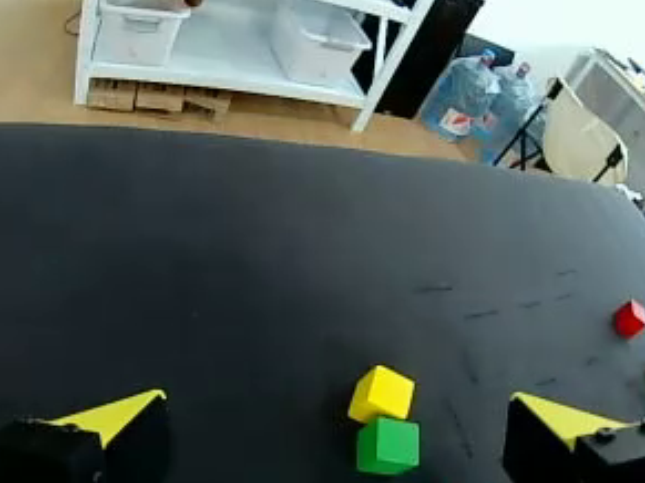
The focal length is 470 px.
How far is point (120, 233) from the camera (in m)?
0.319
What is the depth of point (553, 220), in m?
0.597
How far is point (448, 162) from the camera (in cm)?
57.8
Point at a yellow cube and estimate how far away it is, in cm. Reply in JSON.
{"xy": [382, 395], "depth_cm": 28.7}
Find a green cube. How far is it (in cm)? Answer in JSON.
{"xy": [386, 450], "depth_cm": 26.1}
